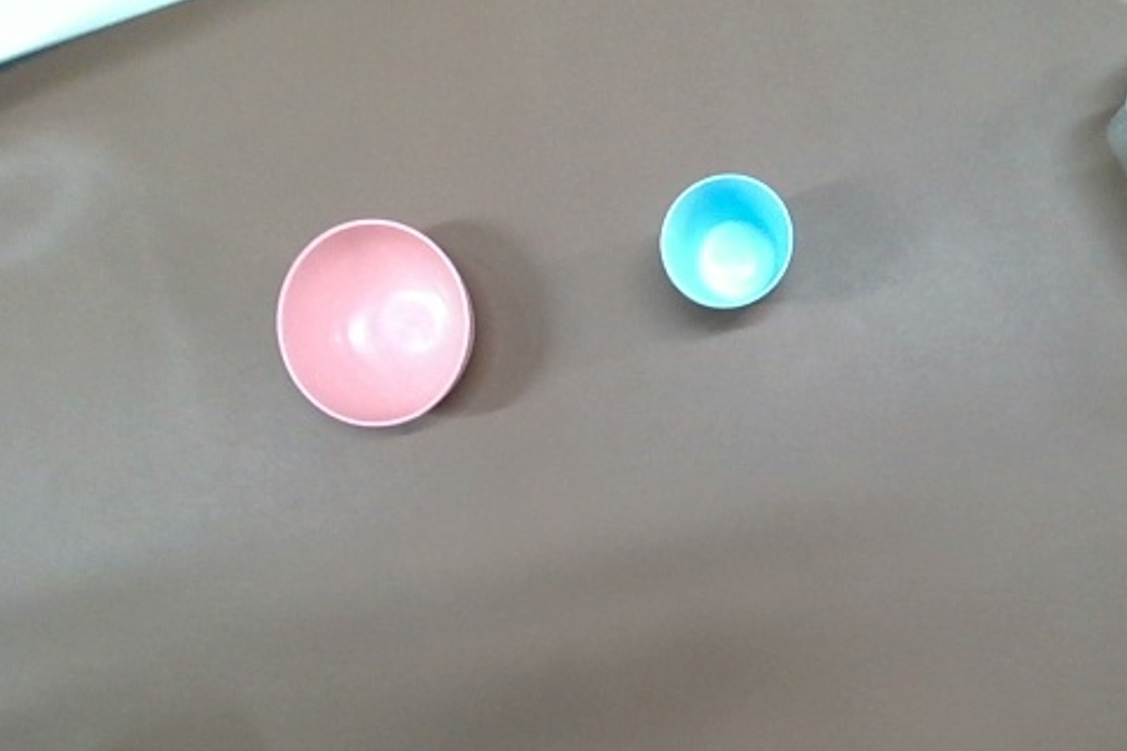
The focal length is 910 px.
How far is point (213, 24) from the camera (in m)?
0.64
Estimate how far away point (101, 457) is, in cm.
68.8
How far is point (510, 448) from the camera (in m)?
0.64
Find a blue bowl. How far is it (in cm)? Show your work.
Position in the image: (728, 230)
Opposite edges: (726, 174), (726, 307)
Apparent size = 307 − 174 = 133 px
Real size ≈ 8.5 cm
Depth = focal length × real size / apparent size = 910 × 8.5 / 133 = 58.2 cm
